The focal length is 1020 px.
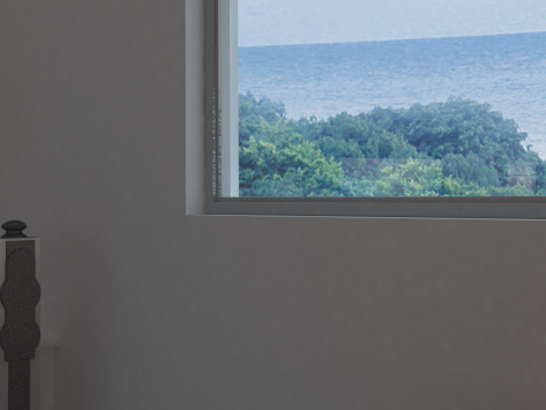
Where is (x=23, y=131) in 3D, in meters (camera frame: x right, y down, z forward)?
(-1.18, -0.35, 4.93)

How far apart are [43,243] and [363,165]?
6.01 ft

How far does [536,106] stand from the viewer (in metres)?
3.16

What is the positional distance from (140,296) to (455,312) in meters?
1.57

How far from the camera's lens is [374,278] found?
3.47 meters

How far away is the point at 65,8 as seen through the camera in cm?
469

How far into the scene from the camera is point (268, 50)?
3977mm

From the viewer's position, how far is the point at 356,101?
367 centimetres

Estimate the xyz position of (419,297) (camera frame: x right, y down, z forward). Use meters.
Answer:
(0.48, 0.30, 3.34)

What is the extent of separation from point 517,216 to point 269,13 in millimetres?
1356

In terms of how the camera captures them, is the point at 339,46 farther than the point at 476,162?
Yes

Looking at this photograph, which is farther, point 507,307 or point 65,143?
point 65,143

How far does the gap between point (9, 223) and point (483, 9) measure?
215 centimetres

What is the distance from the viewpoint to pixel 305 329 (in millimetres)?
3695

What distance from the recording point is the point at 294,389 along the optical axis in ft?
12.3

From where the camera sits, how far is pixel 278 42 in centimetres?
394

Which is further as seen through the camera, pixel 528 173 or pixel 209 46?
pixel 209 46

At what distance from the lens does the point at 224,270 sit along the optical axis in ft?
13.1

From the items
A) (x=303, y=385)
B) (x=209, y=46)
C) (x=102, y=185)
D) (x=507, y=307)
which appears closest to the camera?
(x=507, y=307)

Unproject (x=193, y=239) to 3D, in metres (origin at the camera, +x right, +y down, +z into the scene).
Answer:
(-0.31, 0.13, 4.10)

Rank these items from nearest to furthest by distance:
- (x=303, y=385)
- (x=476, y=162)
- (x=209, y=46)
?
1. (x=476, y=162)
2. (x=303, y=385)
3. (x=209, y=46)

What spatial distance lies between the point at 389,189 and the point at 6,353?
68.0 inches

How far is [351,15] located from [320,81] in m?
0.28
